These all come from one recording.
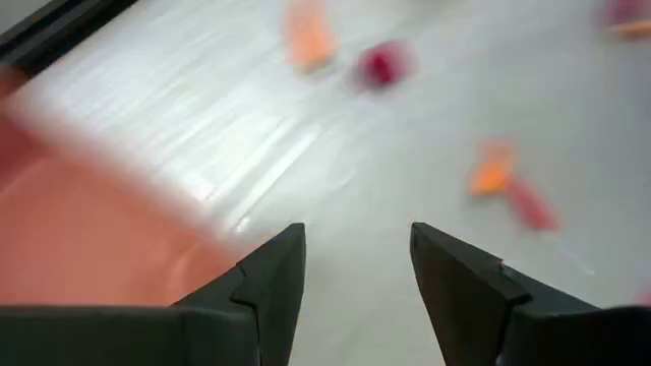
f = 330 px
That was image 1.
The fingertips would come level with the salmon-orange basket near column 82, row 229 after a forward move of 0.095 meters.
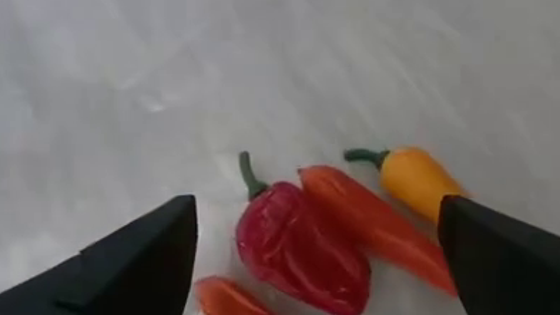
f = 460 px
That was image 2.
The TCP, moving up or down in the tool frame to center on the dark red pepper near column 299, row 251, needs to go 0.008 meters down.
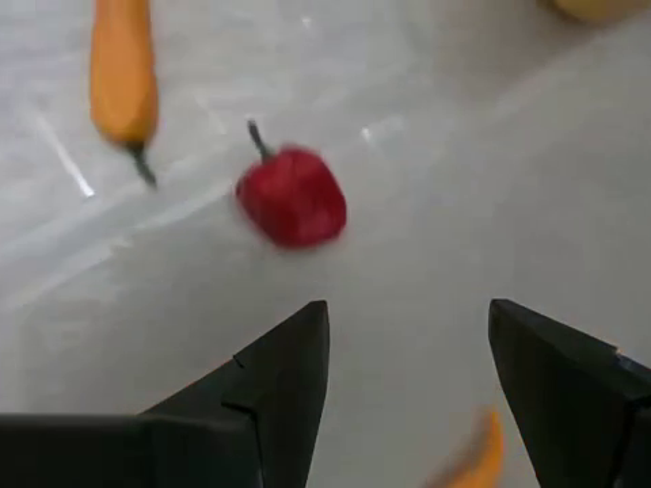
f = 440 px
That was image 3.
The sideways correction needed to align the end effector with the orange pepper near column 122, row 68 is 0.078 meters left.
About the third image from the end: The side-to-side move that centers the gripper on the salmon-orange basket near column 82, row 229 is 0.172 meters left.
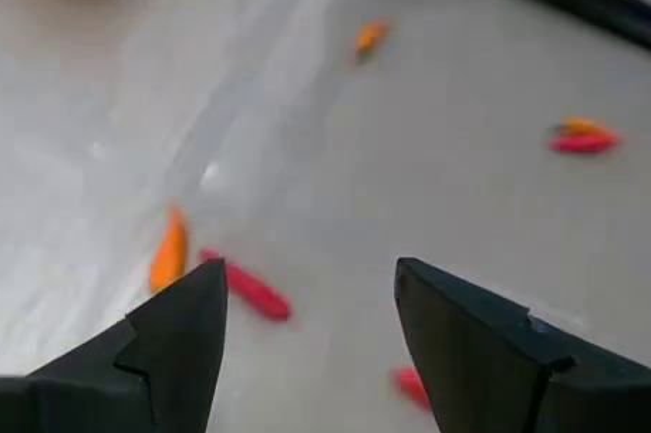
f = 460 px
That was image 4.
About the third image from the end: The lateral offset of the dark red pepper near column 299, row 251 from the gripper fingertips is 0.006 meters left.
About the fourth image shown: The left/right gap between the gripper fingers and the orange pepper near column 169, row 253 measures 0.063 meters left.
